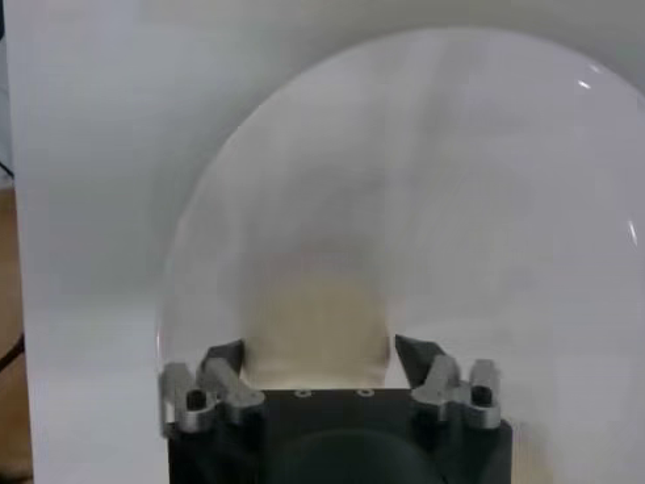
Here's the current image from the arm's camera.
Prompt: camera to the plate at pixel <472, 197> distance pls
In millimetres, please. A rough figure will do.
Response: 245 millimeters

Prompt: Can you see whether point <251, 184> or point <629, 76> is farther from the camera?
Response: point <629, 76>

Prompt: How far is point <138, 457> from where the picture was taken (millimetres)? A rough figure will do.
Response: 238 millimeters

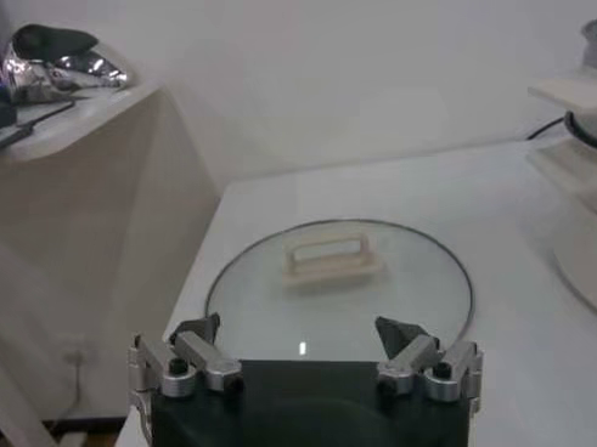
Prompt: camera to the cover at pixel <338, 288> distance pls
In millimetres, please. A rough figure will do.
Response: 439 millimeters

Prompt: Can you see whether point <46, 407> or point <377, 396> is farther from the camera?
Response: point <46, 407>

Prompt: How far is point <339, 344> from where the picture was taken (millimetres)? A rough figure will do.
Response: 371 millimeters

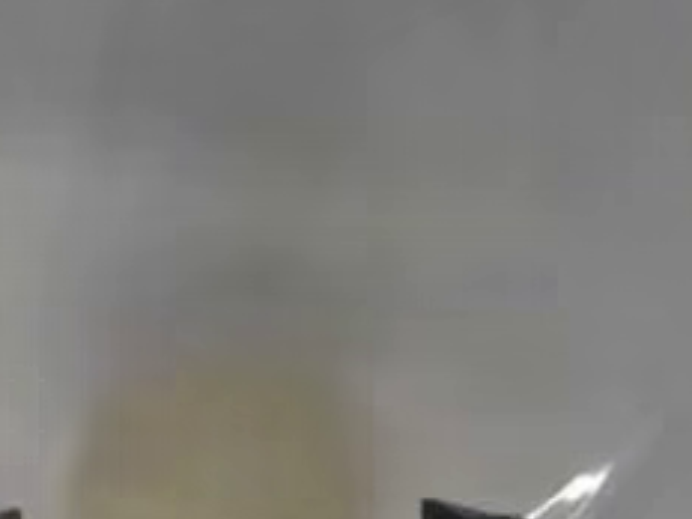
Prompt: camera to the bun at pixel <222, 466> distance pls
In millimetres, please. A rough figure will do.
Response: 266 millimeters

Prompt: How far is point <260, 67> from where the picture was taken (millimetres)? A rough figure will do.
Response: 254 millimeters

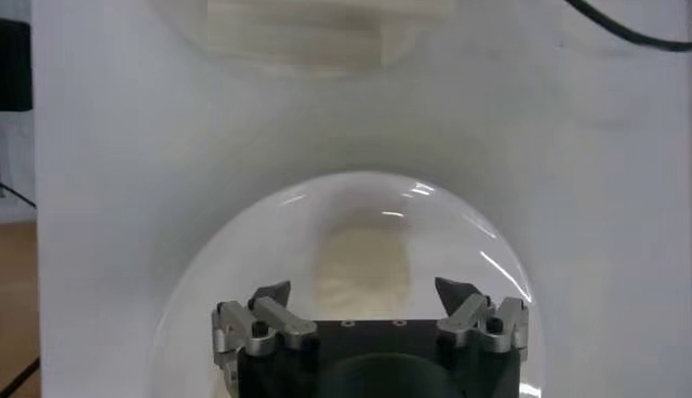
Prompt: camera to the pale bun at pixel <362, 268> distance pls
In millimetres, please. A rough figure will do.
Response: 291 millimeters

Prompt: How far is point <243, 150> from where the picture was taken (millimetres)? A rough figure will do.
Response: 281 millimeters

